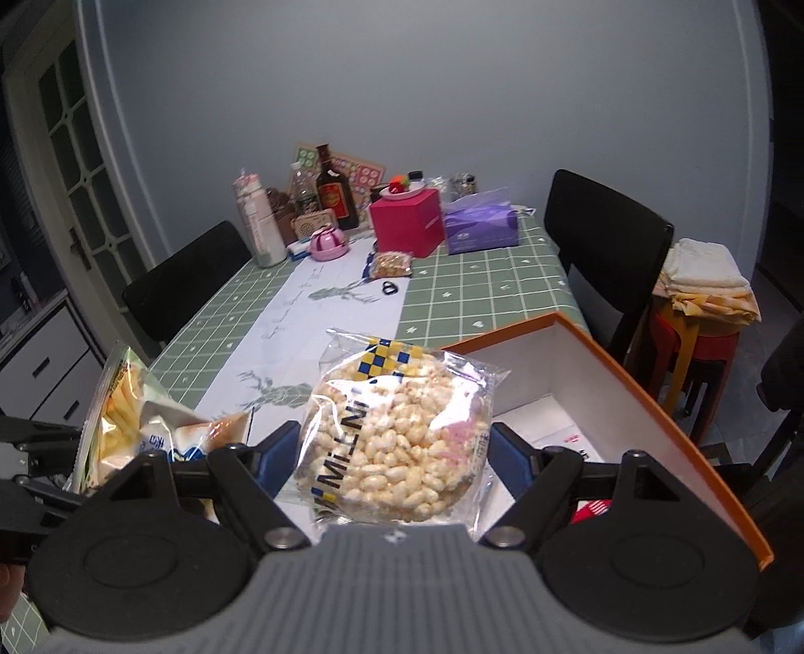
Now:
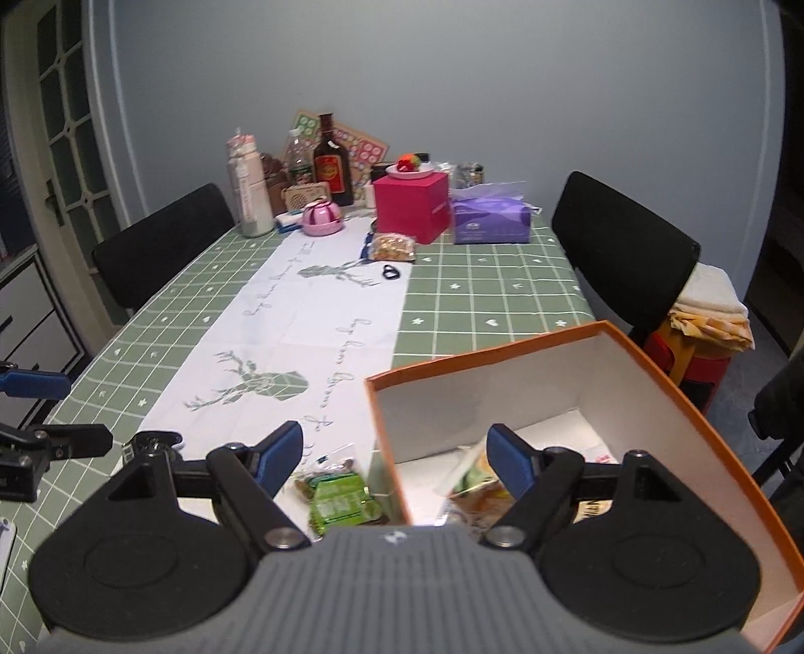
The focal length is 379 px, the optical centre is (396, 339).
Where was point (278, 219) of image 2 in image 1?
[289, 248]
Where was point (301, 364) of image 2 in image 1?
[310, 377]
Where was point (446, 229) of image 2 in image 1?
[443, 241]
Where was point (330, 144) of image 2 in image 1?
[330, 172]
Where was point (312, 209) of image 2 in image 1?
[318, 236]
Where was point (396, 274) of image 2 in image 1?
[394, 289]
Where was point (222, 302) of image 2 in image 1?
[242, 329]
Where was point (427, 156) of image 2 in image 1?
[421, 174]
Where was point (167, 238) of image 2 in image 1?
[189, 275]
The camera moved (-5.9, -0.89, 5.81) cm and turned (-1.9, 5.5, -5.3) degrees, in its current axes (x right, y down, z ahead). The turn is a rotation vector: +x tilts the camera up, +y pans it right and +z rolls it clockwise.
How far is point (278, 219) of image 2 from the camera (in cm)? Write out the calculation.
In image 1: (289, 248)
Lens distortion: too large to triangulate
Depth by eye ≈ 85.4 cm
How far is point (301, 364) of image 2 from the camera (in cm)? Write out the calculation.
In image 1: (310, 377)
Lens distortion: small
Corrected for the turn = (310, 377) rotated by (1.9, -5.5, 5.3) degrees = (268, 355)
Parallax in x = 268 − 301 = -33 px
Pixels from centre = 268 − 396 = -128 px
Depth = (focal length × move right − pixels from centre × move ahead) / parallax = (379 × (-5.9) − (-128) × 5.81) / (-33) = (-2236.1 − (-743.68)) / (-33) = -1492.42 / (-33) = 45.2 cm
